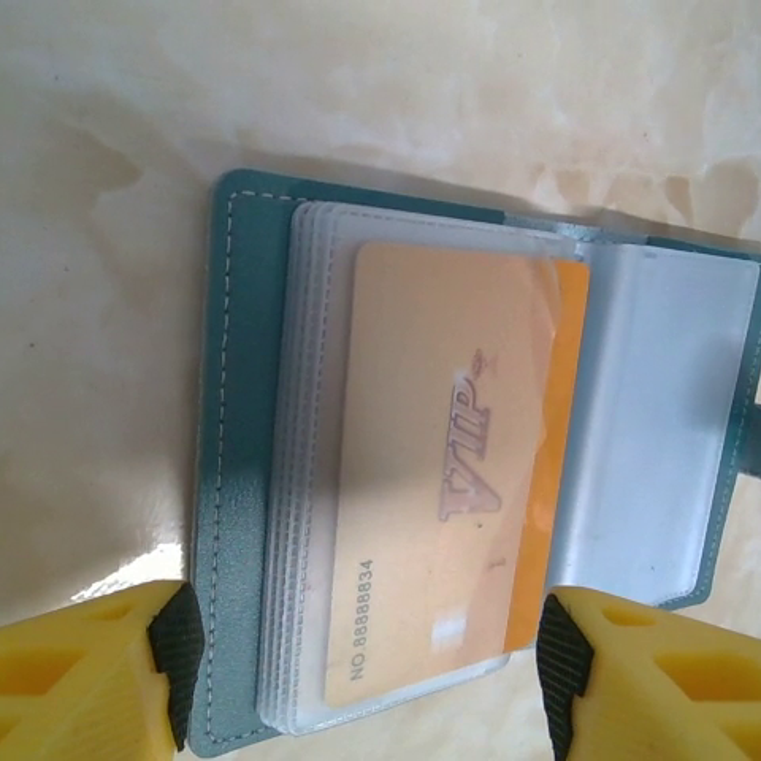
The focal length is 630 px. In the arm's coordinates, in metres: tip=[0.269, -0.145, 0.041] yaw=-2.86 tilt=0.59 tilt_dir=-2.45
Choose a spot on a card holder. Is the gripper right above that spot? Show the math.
Card holder: pixel (238, 476)
Spot straight below the gripper: (321, 568)
Offset right in the picture ~ -0.012 m
Offset up in the picture ~ 0.017 m
Picture right, in the arm's axes = (cos(yaw), sin(yaw)) = (cos(-2.86), sin(-2.86)) = (-0.961, -0.278)
Picture up, in the arm's axes = (-sin(yaw), cos(yaw)) = (0.278, -0.961)
Move = offset right * picture right + offset up * picture up = -0.012 * (-0.961, -0.278) + 0.017 * (0.278, -0.961) = (0.016, -0.013) m
Goal = tip + move = (0.269, -0.145) + (0.016, -0.013) = (0.285, -0.158) m
Length of the move = sqrt(0.016**2 + (-0.013)**2) = 0.021 m
Lined up (within 0.02 m)? 0.021 >= 0.02, so no
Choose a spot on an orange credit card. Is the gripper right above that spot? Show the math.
Orange credit card: pixel (452, 476)
Spot straight below the gripper: (321, 568)
Offset right in the picture ~ 0.026 m
Offset up in the picture ~ 0.012 m
Picture right, in the arm's axes = (cos(yaw), sin(yaw)) = (cos(-2.86), sin(-2.86)) = (-0.961, -0.278)
Picture up, in the arm's axes = (-sin(yaw), cos(yaw)) = (0.278, -0.961)
Move = offset right * picture right + offset up * picture up = 0.026 * (-0.961, -0.278) + 0.012 * (0.278, -0.961) = (-0.022, -0.019) m
Goal = tip + move = (0.269, -0.145) + (-0.022, -0.019) = (0.247, -0.164) m
Length of the move = sqrt((-0.022)**2 + (-0.019)**2) = 0.029 m
Lined up (within 0.02 m)? 0.029 >= 0.02, so no
